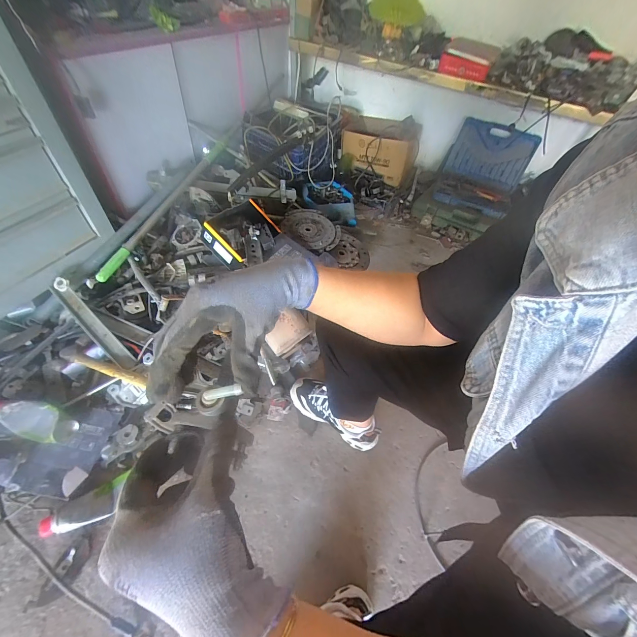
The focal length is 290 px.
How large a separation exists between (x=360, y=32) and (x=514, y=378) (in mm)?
1629

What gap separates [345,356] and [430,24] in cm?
156.5

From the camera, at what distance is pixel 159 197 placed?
1008mm

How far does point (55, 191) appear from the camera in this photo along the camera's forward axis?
2.441ft

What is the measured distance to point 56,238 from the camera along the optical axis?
793 millimetres

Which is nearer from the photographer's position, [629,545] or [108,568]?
[629,545]

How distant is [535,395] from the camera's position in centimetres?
19.0

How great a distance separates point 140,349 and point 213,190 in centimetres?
66.3

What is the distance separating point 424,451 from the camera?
2.604ft

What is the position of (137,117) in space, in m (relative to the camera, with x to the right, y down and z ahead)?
(-0.582, -0.645, 0.933)

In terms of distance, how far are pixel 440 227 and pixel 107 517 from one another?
155.4 cm

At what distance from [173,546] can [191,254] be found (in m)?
0.93

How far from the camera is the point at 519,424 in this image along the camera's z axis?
0.668 feet

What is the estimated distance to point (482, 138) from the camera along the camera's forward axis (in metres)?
1.45

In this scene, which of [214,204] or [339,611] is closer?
[339,611]

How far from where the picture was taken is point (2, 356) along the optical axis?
782mm

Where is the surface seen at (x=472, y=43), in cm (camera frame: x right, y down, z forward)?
(64.1, -114.4, 120.7)

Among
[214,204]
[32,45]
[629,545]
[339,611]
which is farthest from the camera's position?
[214,204]

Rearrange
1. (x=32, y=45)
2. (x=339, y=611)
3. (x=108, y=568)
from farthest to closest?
(x=32, y=45)
(x=339, y=611)
(x=108, y=568)

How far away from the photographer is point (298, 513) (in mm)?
680

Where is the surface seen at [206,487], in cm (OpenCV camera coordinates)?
(-7.7, 11.6, 19.9)

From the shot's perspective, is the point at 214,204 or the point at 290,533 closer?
the point at 290,533

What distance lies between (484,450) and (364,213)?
52.24 inches
